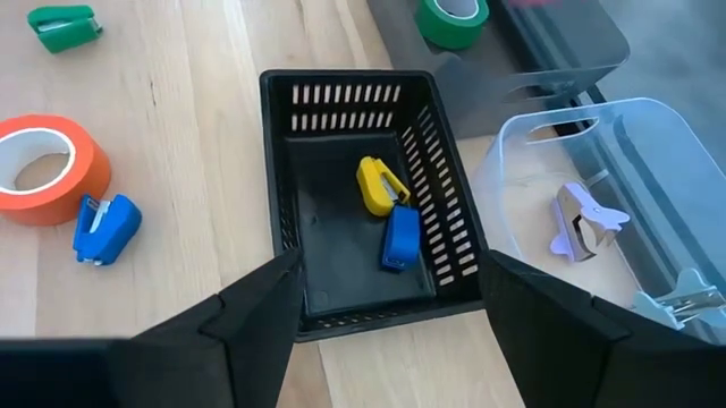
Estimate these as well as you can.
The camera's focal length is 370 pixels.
Query: Determine where the teal staple remover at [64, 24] lies with respect to the gripper's fingertips, reporting x, y, z in meters with camera axes x right, y down, z forward.
Result: [-0.215, -0.141, 0.141]
Query: What is the position of the blue stapler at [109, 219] expressed in the camera frame? Axes: x right, y down, z forward. Answer in meters.
Result: [-0.140, 0.009, 0.203]
Query: Could you work out the 3D offset from the gripper's fingertips to the orange tape? Three numbers please, in meters, along the camera axes: x right, y down, z forward.
Result: [-0.199, -0.057, 0.102]
